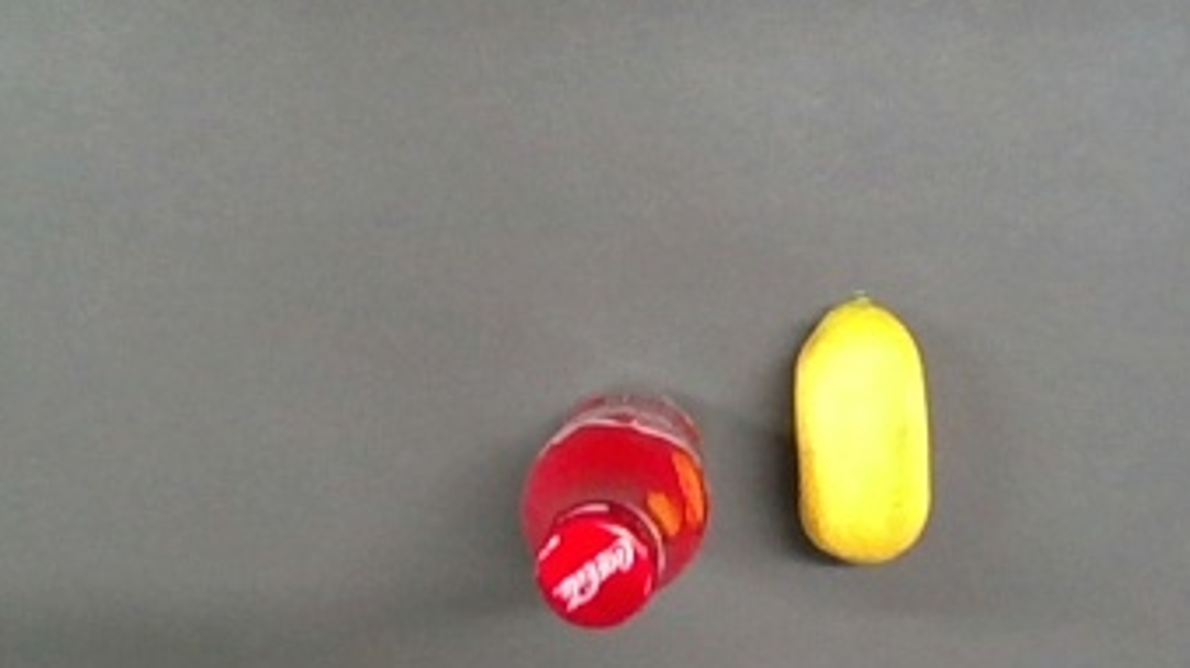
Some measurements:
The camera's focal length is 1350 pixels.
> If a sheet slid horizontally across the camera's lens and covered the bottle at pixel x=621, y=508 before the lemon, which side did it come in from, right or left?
Left
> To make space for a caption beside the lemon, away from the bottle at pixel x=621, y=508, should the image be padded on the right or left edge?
Right
